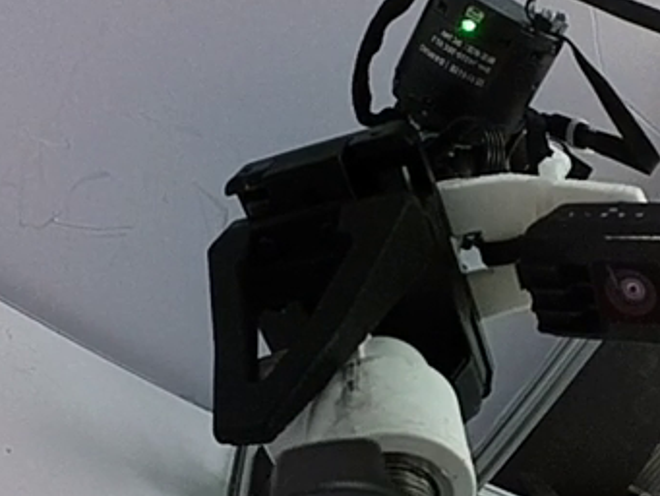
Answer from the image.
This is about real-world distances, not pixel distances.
A straight line from the point at [403, 37] to the point at [620, 485] would be 132.9 centimeters long.
Seen from the camera, the point at [266, 95] lies at a depth of 67.3 centimeters.
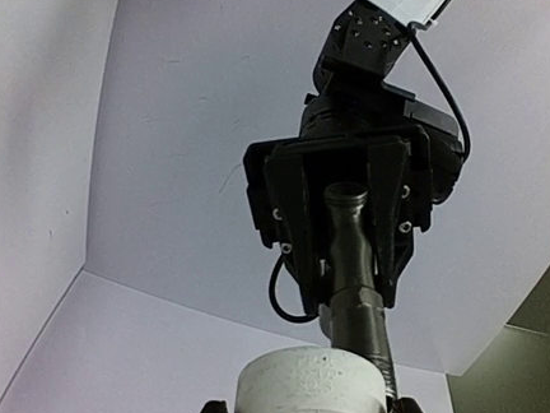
A straight line from the point at [292, 133] to the point at [523, 402] would be 104.6 centimeters long.
Seen from the camera, the point at [262, 176] lies at a depth of 23.3 centimeters.
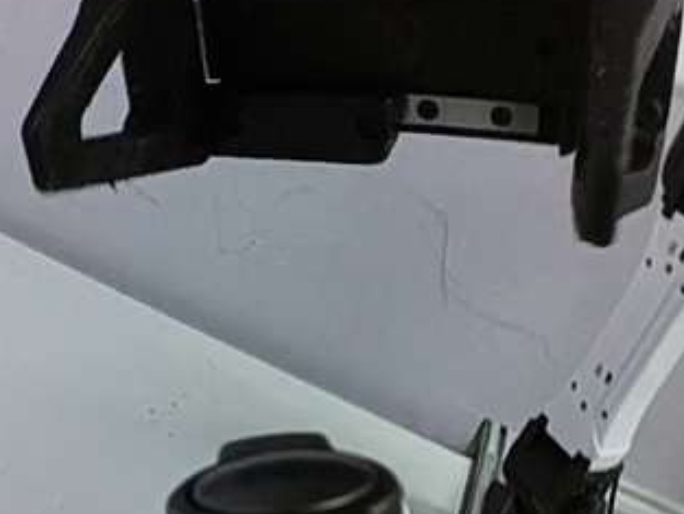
A straight line from the point at [202, 3] to the point at [167, 456] would be 49.6 centimeters long.
Seen from the camera, the point at [202, 3] lies at a depth of 19.2 centimeters.
